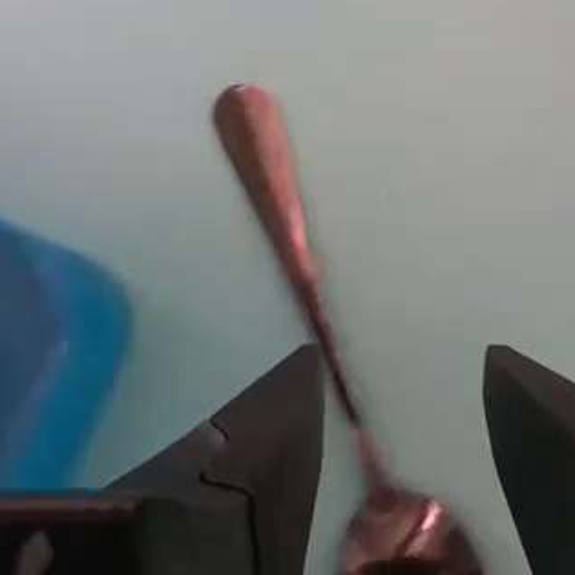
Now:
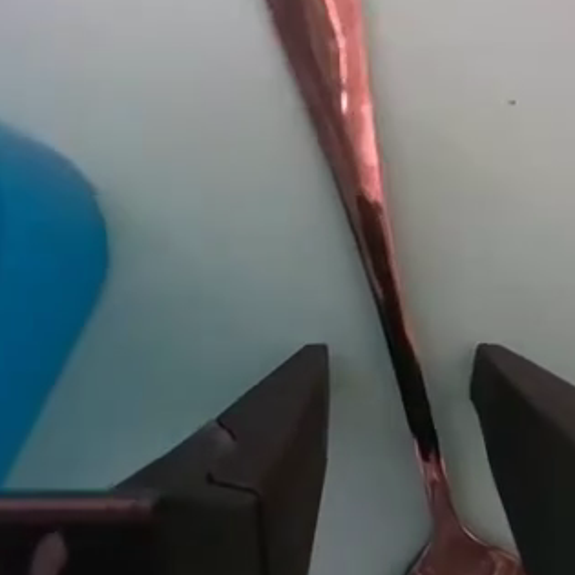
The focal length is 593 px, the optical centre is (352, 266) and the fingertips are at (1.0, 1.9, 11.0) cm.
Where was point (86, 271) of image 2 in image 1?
[112, 333]
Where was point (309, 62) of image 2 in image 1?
[261, 190]
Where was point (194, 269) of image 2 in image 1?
[190, 325]
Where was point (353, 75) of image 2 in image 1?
[288, 193]
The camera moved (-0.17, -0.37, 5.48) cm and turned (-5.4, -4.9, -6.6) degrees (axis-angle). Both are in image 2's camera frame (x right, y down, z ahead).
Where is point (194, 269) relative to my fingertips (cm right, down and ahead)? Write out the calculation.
In image 1: (190, 325)
Lens distortion: small
Corrected for the turn = (190, 325) rotated by (5.4, 4.9, 6.6) degrees = (241, 253)
Shift in x = 241 - 194 = 47 px
Pixels from centre = 241 - 352 = -111 px
Depth = (focal length * move right - pixels from centre * move ahead) / shift = (593 * (-0.17) - (-111) * 5.48) / 47 = (-100.81 - (-608.28)) / 47 = 507.47 / 47 = 10.8 cm
Right of the camera = (x - centre x) * depth / focal length = (194 - 352) * 10.8 / 593 = -2.9 cm
Down from the camera = (y - centre y) * depth / focal length = (269 - 266) * 10.8 / 593 = 0.1 cm
Offset = (right, down, depth) - fingertips = (-2.9, 0.1, 10.8) - (1.0, 1.9, 11.0) = (-3.9, -1.8, -0.2) cm
Is that point where the fingertips would close? no
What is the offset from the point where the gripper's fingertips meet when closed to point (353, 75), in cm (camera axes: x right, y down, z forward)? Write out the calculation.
In image 1: (288, 193)
Lens distortion: small
Corrected for the turn = (288, 193) rotated by (5.4, 4.9, 6.6) degrees = (350, 132)
Shift in y = 132 - 75 = 57 px
Pixels from centre = 132 - 266 = -134 px
Depth = (focal length * move down - pixels from centre * move ahead) / shift = (593 * (-0.37) - (-134) * 5.48) / 57 = (-219.41 - (-734.32)) / 57 = 514.91 / 57 = 9.0 cm
Right of the camera = (x - centre x) * depth / focal length = (353 - 352) * 9.0 / 593 = 0.0 cm
Down from the camera = (y - centre y) * depth / focal length = (75 - 266) * 9.0 / 593 = -2.9 cm
Offset = (right, down, depth) - fingertips = (0.0, -2.9, 9.0) - (1.0, 1.9, 11.0) = (-1.0, -4.8, -2.0) cm
Is that point where the fingertips would close? no
